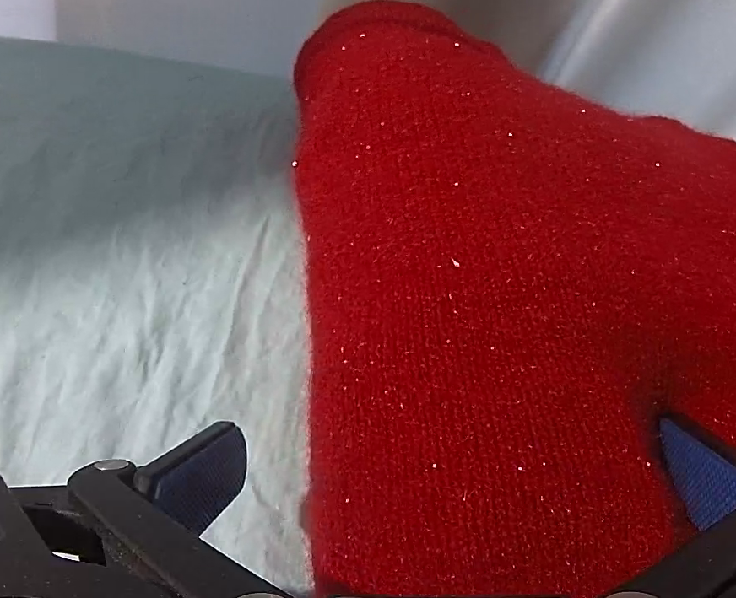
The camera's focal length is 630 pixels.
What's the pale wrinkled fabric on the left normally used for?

covering a bed or other surface

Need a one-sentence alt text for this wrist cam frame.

A sparkly red knit item lies on pale wrinkled fabric, with a gripper's black and blue fingers at the bottom.

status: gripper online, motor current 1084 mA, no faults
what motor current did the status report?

1084 mA

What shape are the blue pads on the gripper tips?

They're flat and taper toward a narrow tip.

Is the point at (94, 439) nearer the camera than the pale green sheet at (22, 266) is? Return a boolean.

True

